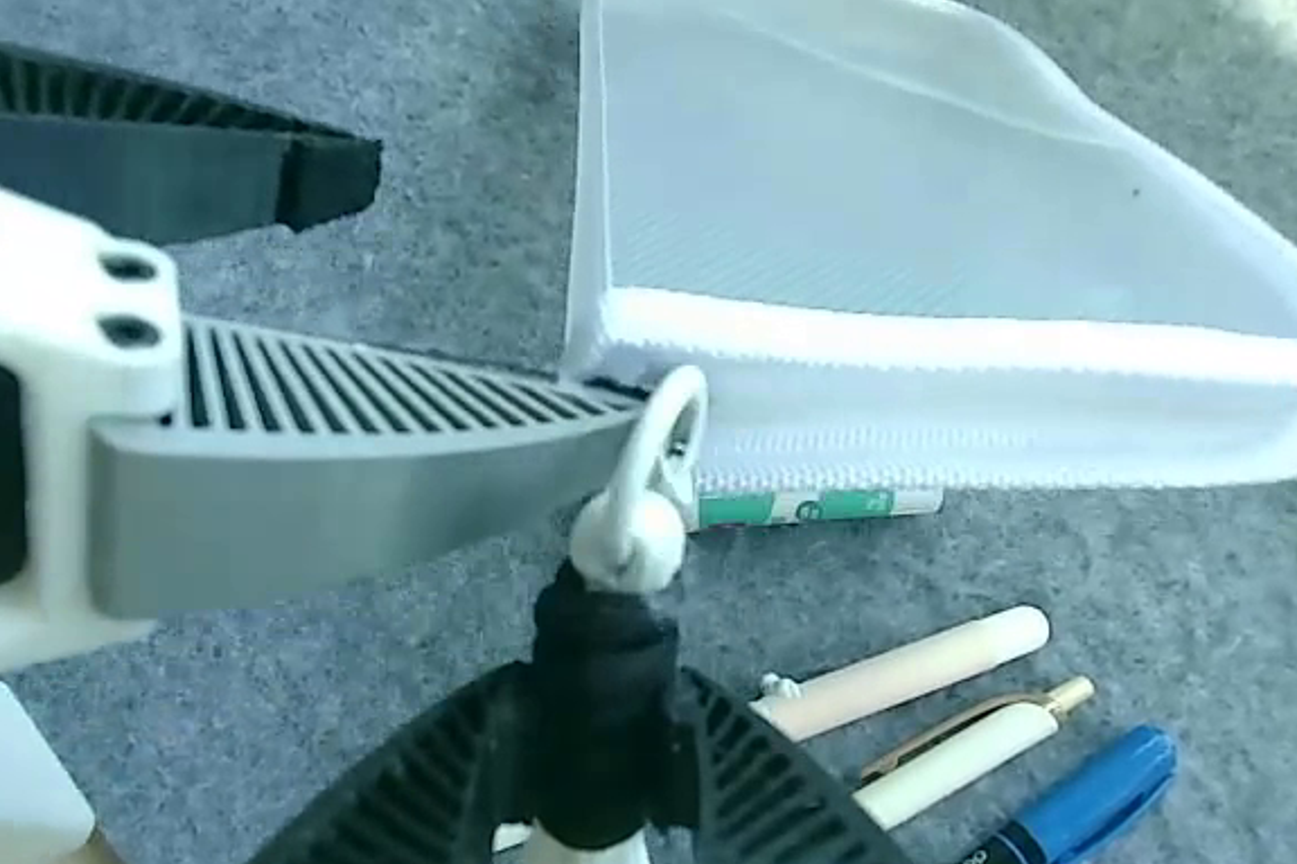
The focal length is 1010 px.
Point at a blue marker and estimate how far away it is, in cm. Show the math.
Pixel: (1126, 777)
Edges: (1040, 796), (1086, 855)
Size in the image = sqrt((1086 - 1040)^2 + (855 - 796)^2) = 75 px
True size: about 1.6 cm
Depth = focal length * true size / size in the image = 1010 * 1.6 / 75 = 21.5 cm
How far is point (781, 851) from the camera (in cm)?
9.3
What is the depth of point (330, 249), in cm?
27.9
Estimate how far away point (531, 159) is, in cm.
29.1
